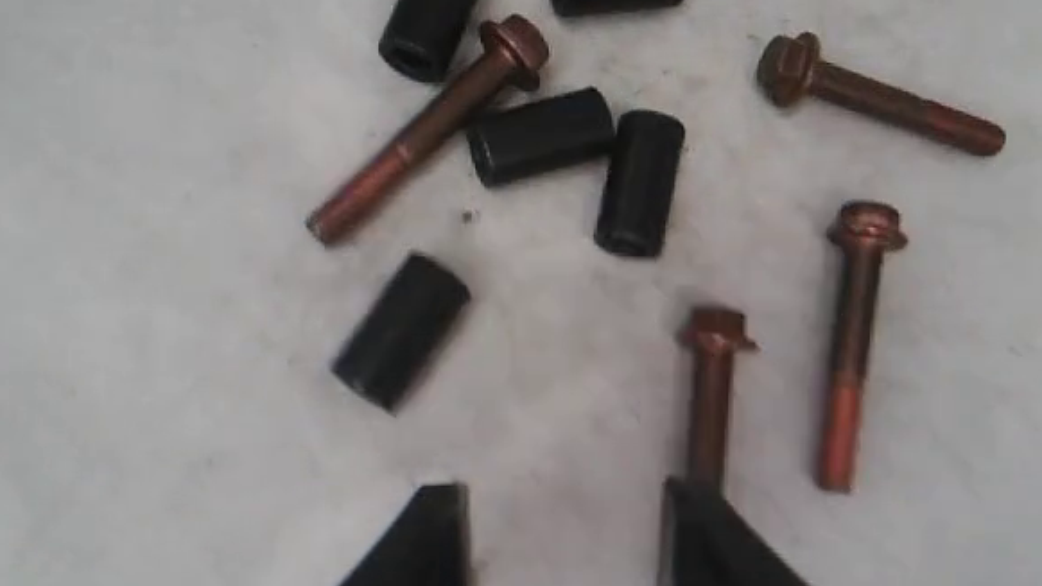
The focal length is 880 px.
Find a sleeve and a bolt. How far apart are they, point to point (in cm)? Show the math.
Sleeve: pixel (402, 330), depth ≈ 19.6 cm
Bolt: pixel (714, 393), depth ≈ 21.5 cm
Gap across the image ≈ 7.4 cm
Depth gap = 21.5 − 19.6 = 1.9 cm
Total distance = √(gap across the image² + depth gap²) = √(7.4² + 1.9²) = 7.6 cm
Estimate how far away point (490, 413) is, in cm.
21.2
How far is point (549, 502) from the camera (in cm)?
21.2
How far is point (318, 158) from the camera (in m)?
0.213
